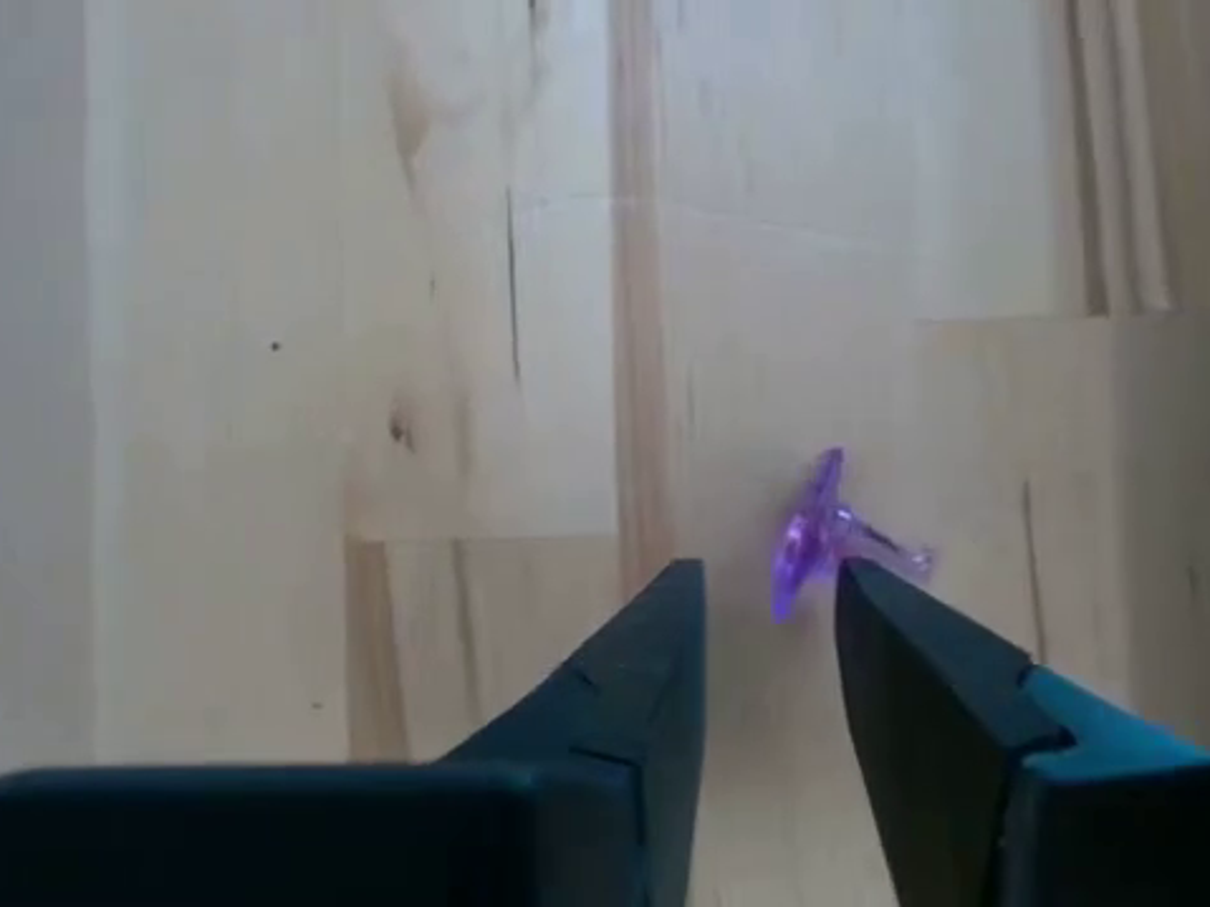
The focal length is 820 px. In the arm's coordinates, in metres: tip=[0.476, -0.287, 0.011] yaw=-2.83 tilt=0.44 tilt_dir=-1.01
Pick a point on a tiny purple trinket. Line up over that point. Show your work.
Tiny purple trinket: at (827, 536)
Spot straight below the gripper: (786, 585)
Error right in the image ≈ 0.007 m
Error up in the image ≈ 0.007 m
Image right, in the arm's axes = (cos(yaw), sin(yaw)) = (cos(-2.83), sin(-2.83)) = (-0.952, -0.307)
Image up, in the arm's axes = (-sin(yaw), cos(yaw)) = (0.307, -0.952)
Move = error right × image right + error up × image up = 0.007 × (-0.952, -0.307) + 0.007 × (0.307, -0.952) = (-0.005, -0.009) m
New position = tip + move = (0.476, -0.287) + (-0.005, -0.009) = (0.471, -0.296) m
Length of the move = √((-0.005)² + (-0.009)²) = 0.010 m
Lined up before moving (within 0.02 m)? 0.010 < 0.02, so yes
